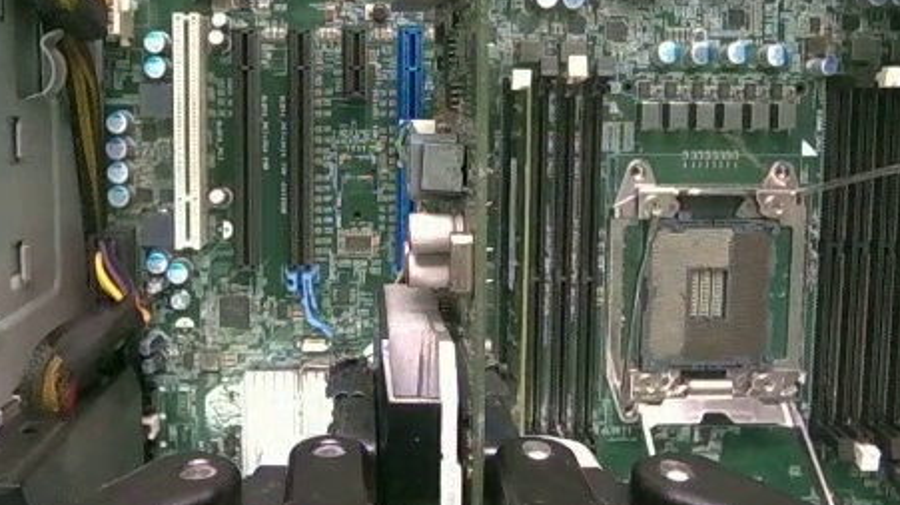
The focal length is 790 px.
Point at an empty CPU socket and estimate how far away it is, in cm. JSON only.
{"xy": [707, 292], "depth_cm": 30.2}
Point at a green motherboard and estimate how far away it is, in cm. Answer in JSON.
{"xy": [334, 332], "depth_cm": 30.1}
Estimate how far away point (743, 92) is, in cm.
29.7
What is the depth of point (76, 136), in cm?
28.3
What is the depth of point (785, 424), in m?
0.293
